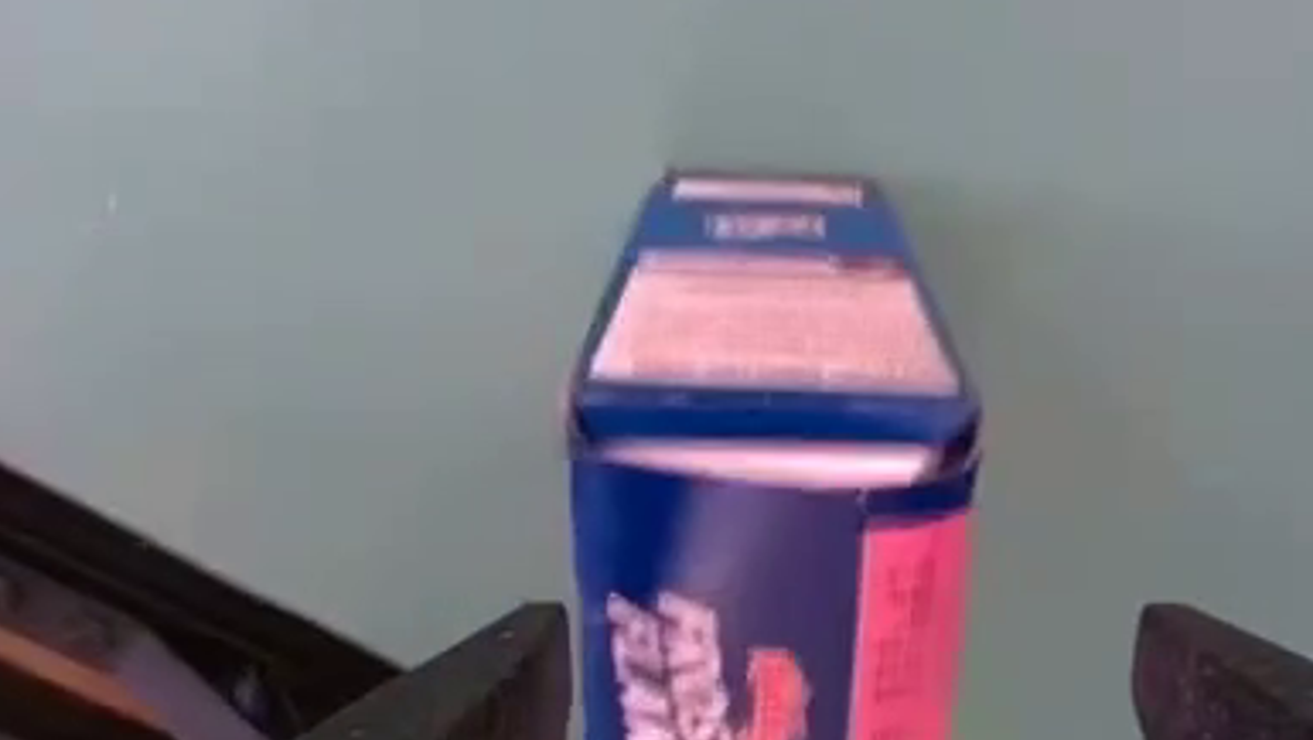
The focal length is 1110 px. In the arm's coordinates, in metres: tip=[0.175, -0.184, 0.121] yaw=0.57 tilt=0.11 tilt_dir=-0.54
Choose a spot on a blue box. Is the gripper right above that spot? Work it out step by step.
Blue box: pixel (769, 567)
Spot straight below the gripper: (859, 650)
Error right in the picture ≈ -0.009 m
Error up in the picture ≈ 0.010 m
Picture right, in the arm's axes = (cos(yaw), sin(yaw)) = (cos(0.57), sin(0.57)) = (0.842, 0.540)
Picture up, in the arm's axes = (-sin(yaw), cos(yaw)) = (-0.540, 0.842)
Move = error right × picture right + error up × picture up = -0.009 × (0.842, 0.540) + 0.010 × (-0.540, 0.842) = (-0.013, 0.004) m
Goal = tip + move = (0.175, -0.184) + (-0.013, 0.004) = (0.162, -0.180) m
Length of the move = √((-0.013)² + 0.004²) = 0.014 m
Lined up (within 0.02 m)? 0.014 < 0.02, so yes
